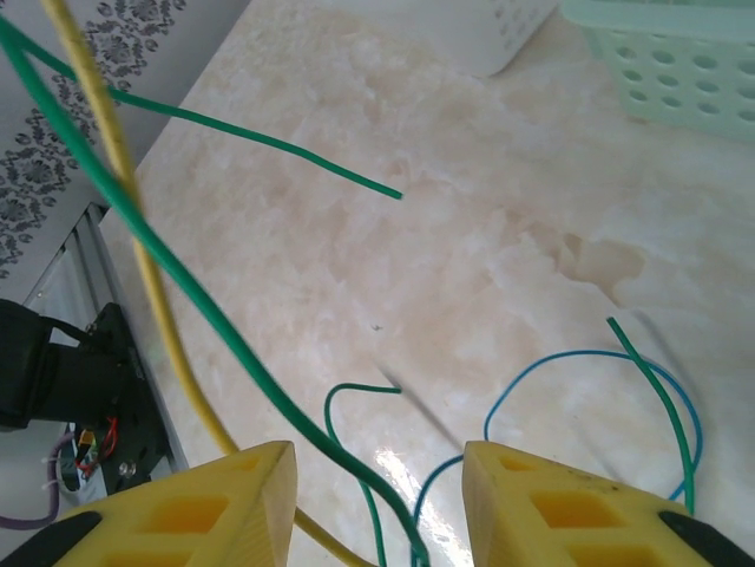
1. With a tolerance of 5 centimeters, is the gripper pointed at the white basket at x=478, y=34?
No
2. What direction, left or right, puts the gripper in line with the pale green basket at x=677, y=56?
Right
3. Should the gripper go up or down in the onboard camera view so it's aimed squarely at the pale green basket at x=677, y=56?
Up
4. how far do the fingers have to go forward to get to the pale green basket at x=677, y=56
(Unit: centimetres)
12.1 centimeters
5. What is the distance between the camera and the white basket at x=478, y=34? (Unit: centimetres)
24.5 centimeters
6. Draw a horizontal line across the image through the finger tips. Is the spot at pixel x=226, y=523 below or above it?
Below
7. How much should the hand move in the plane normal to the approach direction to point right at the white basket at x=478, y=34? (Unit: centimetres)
5.4 centimeters right / 8.7 centimeters up
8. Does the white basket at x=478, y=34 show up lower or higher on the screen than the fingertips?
Higher
